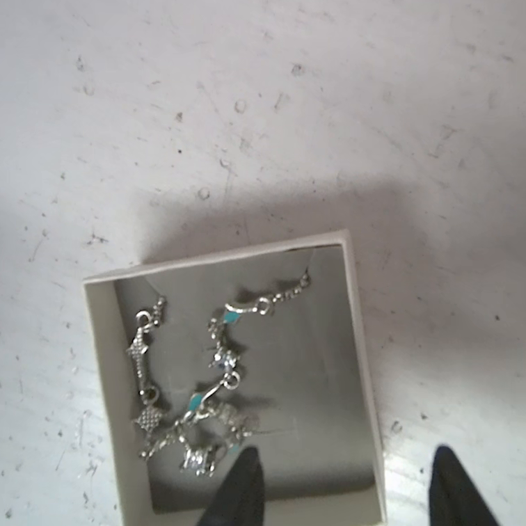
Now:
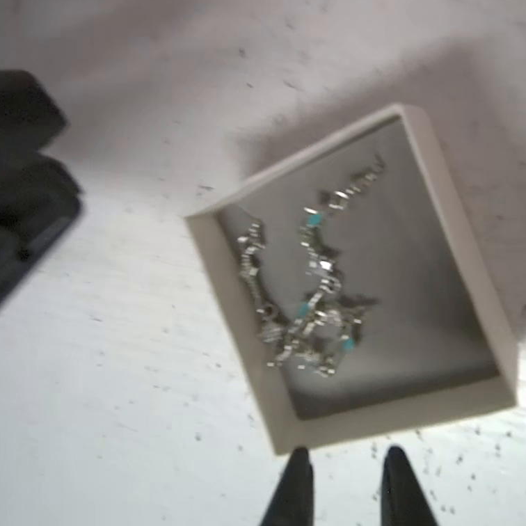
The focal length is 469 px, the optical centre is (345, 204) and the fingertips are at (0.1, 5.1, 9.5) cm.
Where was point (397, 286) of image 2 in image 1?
[293, 391]
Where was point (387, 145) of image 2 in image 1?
[319, 264]
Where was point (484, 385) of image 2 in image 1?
[355, 497]
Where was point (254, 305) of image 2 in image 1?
[137, 385]
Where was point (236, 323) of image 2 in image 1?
[115, 404]
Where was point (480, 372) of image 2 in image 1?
[354, 484]
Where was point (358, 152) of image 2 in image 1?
[289, 261]
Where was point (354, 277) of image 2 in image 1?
[253, 375]
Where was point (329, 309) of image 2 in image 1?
[220, 405]
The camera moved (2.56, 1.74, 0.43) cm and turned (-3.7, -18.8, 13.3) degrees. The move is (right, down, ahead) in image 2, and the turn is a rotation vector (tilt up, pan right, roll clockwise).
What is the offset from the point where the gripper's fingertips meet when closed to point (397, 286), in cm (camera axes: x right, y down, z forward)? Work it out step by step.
Match in image 1: (293, 391)
Lens distortion: small
With the camera's turn undone = (293, 391) rotated by (3.7, 18.8, -13.3) degrees = (489, 351)
Shift in x = 489 - 397 = 92 px
Pixels from centre = 489 - 345 = 144 px
Depth = (focal length · move right - pixels from centre · move ahead) / shift = (469 · 2.56 - 144 · 0.43) / 92 = (1200.64 - 61.92) / 92 = 1138.72 / 92 = 12.4 cm
Right of the camera ≈ 1.4 cm
Down from the camera ≈ 2.0 cm
Offset = (right, down, depth) - fingertips = (1.4, 2.0, 12.4) - (0.1, 5.1, 9.5) = (1.3, -3.1, 2.9) cm
Between the fingers? no
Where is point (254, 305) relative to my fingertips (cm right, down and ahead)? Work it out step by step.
Match in image 1: (137, 385)
Lens distortion: small
With the camera's turn undone = (137, 385) rotated by (3.7, 18.8, -13.3) degrees = (343, 362)
Shift in x = 343 - 254 = 89 px
Pixels from centre = 343 - 345 = -2 px
Depth = (focal length · move right - pixels from centre · move ahead) / shift = (469 · 2.56 - (-2) · 0.43) / 89 = (1200.64 - (-0.86)) / 89 = 1201.5 / 89 = 13.5 cm
Right of the camera ≈ -2.6 cm
Down from the camera ≈ 2.7 cm
Offset = (right, down, depth) - fingertips = (-2.6, 2.7, 13.5) - (0.1, 5.1, 9.5) = (-2.7, -2.4, 4.0) cm
Between the fingers? no
